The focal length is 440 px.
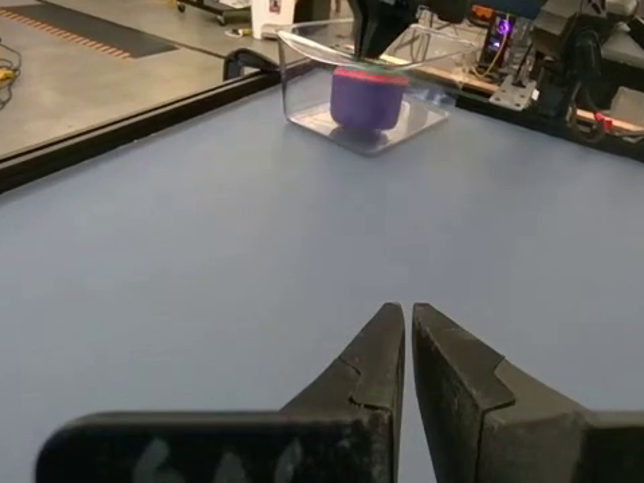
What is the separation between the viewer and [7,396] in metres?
0.226

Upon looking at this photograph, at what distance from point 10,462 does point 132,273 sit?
0.410ft

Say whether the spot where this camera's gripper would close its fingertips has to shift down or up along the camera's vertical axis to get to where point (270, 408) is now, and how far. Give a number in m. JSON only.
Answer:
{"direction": "down", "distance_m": 0.067}

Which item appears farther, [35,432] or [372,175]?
[372,175]

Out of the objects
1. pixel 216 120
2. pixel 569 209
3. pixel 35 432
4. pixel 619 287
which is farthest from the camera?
pixel 216 120

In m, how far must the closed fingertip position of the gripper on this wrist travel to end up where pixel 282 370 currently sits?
0.156

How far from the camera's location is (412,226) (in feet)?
1.231

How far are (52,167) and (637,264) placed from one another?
51.4 cm

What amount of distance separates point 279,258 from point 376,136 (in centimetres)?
21.0

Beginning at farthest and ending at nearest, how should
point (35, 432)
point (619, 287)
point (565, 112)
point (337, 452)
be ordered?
point (565, 112), point (619, 287), point (35, 432), point (337, 452)

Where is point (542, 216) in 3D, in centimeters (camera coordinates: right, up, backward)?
(21.9, 2.5, -40.9)

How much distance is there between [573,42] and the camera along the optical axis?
528 millimetres

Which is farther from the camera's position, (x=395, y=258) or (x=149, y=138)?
(x=149, y=138)

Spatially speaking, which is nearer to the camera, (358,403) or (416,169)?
(358,403)

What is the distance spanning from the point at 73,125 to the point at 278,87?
205.8 centimetres

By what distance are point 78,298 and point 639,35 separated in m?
1.250

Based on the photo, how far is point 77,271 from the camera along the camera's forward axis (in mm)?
299

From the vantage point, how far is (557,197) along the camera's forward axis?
443mm

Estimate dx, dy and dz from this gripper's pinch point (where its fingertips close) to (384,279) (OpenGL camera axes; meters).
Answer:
(0.024, -0.008, -0.209)

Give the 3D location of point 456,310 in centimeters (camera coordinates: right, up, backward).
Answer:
(9.5, -4.8, -29.6)

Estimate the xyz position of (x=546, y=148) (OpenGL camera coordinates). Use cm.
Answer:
(29.8, 12.4, -54.8)

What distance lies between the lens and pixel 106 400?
0.227 metres

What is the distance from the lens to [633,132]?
563 mm

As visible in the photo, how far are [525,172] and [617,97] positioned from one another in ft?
1.984

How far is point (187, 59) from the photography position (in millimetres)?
3260

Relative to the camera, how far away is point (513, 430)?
1.82 inches

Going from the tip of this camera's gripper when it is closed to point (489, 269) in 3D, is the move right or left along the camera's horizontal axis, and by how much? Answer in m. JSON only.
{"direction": "right", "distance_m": 0.113}
